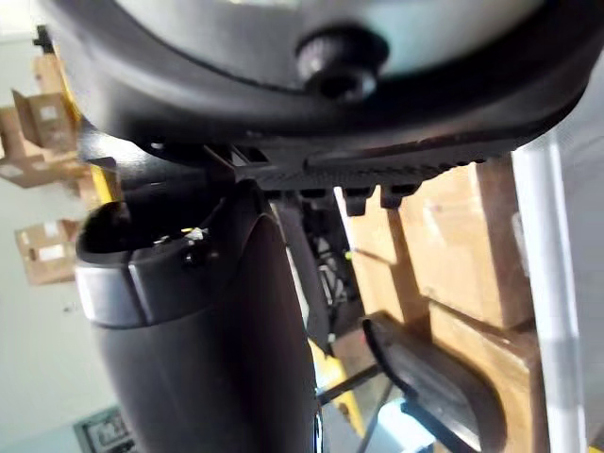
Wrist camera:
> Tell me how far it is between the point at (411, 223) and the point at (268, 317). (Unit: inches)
roughly 15.3 in
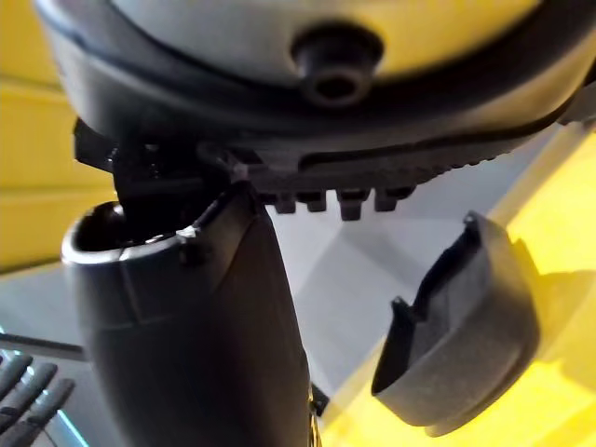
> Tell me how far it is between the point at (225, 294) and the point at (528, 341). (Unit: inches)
roughly 5.7 in
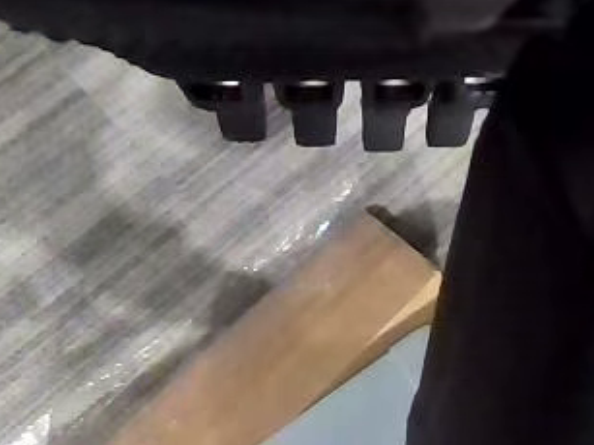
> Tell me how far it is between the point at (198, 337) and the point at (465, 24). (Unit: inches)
roughly 31.3 in
